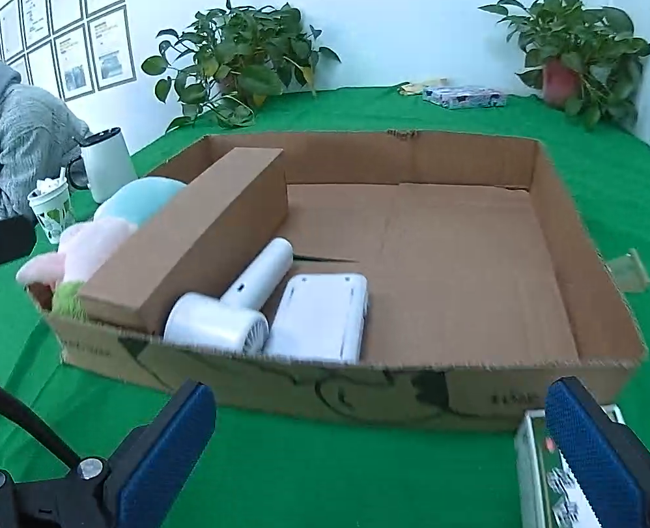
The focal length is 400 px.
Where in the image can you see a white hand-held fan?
(241, 302)

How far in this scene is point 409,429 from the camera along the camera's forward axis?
23.0 centimetres

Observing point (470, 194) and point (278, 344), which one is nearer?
point (278, 344)

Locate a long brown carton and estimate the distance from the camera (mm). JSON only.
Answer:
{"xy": [196, 250], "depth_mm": 278}

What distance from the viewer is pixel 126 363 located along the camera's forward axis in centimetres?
24.8

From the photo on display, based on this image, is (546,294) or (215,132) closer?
(546,294)

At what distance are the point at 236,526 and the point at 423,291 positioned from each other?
0.231m

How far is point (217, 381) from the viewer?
229mm

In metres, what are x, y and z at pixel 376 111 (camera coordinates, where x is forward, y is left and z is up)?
(0.883, -0.114, 0.356)

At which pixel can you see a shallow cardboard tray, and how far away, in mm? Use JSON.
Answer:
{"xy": [593, 269], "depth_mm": 236}

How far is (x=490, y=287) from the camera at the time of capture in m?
0.321

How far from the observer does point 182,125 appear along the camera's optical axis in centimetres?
99.4

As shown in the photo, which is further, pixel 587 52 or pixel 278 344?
pixel 587 52

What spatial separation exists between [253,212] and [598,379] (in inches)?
12.16

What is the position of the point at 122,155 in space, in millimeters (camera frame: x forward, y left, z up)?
(601, 348, 180)

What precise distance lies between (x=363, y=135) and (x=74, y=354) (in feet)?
1.301

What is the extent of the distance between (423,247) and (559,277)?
133 millimetres

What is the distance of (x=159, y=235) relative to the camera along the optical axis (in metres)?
0.284

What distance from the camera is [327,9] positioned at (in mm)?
1040

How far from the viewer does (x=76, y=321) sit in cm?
23.3
